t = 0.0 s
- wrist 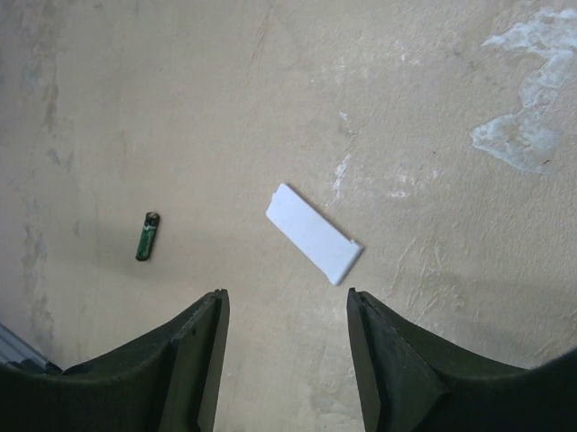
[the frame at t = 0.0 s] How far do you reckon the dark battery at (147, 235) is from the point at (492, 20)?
roughly 0.267 metres

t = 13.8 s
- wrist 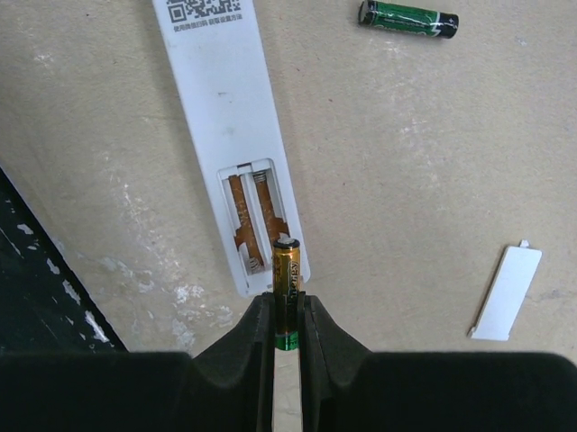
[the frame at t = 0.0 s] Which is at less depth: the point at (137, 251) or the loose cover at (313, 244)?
the loose cover at (313, 244)

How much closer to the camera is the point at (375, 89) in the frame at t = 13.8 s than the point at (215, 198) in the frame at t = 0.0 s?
0.088 metres

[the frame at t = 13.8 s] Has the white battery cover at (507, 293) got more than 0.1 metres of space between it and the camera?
yes

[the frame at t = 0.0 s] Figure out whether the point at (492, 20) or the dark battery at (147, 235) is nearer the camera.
the point at (492, 20)

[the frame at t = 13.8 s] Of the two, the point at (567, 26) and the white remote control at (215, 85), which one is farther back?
the point at (567, 26)

